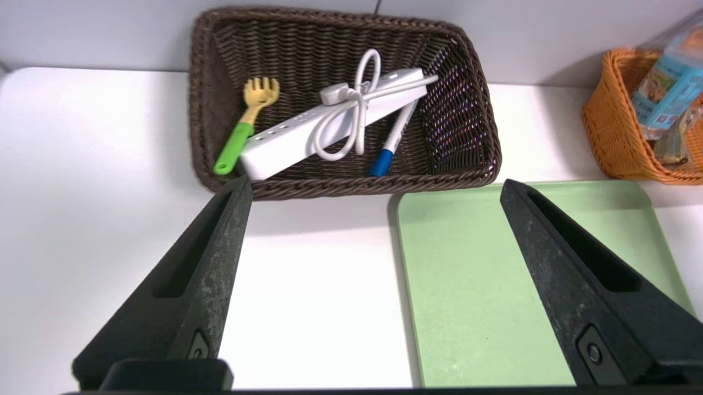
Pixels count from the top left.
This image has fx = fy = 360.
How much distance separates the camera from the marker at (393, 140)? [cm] 42.9 cm
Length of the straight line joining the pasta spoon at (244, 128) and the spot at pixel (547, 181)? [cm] 40.2 cm
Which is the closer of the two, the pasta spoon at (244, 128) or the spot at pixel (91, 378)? the spot at pixel (91, 378)
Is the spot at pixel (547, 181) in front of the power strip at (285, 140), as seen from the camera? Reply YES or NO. NO
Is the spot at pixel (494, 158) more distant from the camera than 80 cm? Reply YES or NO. NO
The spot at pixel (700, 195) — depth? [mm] 536 mm
